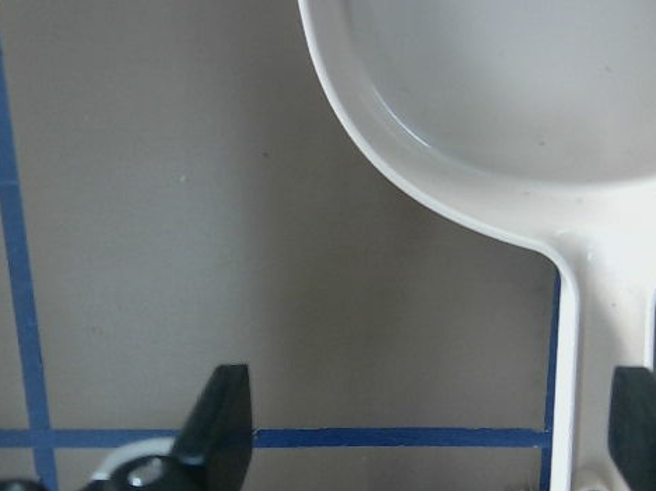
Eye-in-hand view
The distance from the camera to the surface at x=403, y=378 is 11.4 in.
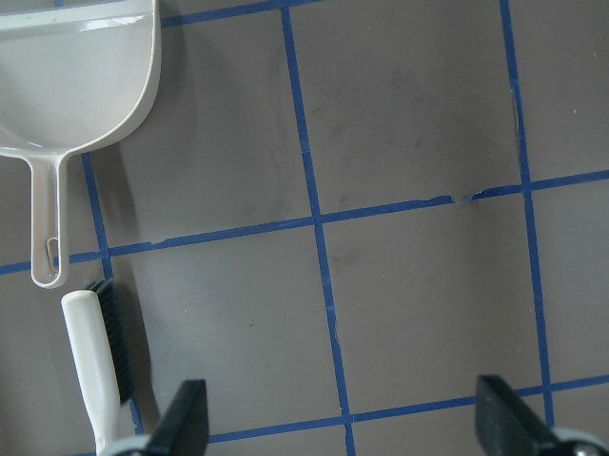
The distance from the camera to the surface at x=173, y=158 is 19.3 in.
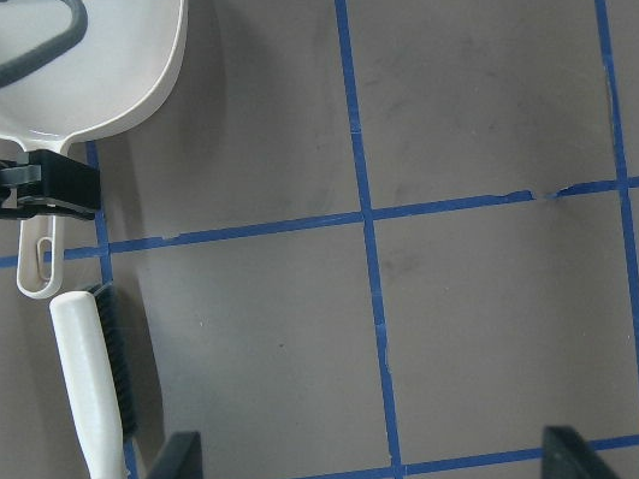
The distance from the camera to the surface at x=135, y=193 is 20.3 in.
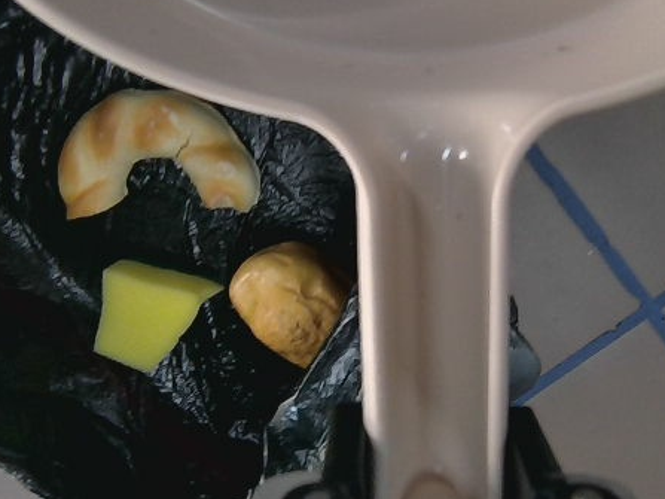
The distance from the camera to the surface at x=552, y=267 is 16.2 in.
